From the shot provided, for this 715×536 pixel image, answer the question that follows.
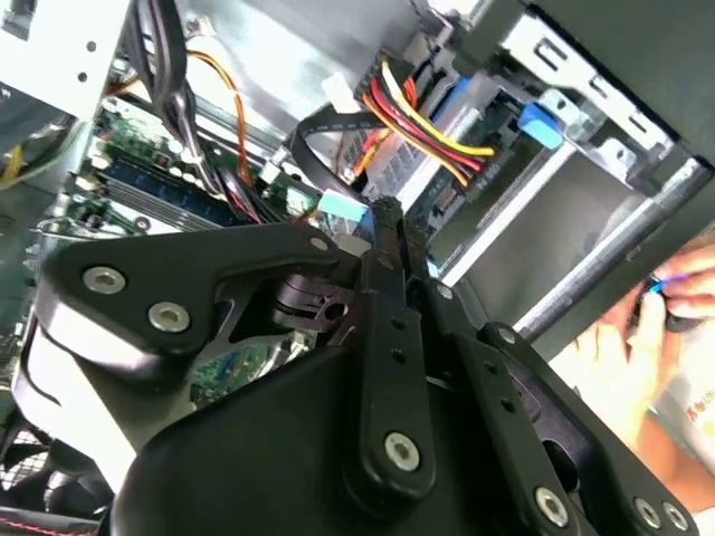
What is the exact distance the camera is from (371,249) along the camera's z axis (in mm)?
127

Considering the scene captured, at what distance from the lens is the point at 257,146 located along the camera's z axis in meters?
0.313

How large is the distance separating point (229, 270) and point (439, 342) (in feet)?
0.168

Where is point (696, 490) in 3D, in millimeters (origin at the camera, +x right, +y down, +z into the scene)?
(443, 292, 570)

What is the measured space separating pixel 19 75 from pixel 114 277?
10.6cm

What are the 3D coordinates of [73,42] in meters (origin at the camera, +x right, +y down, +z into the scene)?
(-0.083, -0.066, 0.129)

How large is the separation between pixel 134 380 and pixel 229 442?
19 mm

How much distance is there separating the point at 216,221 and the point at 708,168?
0.266 m

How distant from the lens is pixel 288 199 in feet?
1.085

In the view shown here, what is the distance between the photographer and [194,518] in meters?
0.050

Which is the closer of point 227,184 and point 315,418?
point 315,418

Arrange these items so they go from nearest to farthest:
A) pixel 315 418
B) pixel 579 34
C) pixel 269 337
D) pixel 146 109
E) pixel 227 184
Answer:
pixel 315 418, pixel 269 337, pixel 579 34, pixel 227 184, pixel 146 109

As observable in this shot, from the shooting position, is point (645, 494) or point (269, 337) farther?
point (269, 337)

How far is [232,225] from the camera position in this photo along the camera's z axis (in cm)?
30.8

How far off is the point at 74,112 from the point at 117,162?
0.158 metres

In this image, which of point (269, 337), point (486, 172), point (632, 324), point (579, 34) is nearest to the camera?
point (269, 337)

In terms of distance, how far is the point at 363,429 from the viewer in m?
0.064

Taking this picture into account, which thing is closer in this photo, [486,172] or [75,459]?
[486,172]

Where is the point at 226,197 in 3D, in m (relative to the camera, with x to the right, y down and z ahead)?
(-0.075, -0.040, 0.259)

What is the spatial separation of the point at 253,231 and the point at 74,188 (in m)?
0.264

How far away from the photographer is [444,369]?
10.0cm

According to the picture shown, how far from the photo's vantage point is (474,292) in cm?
28.0

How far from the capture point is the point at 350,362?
8.5 centimetres
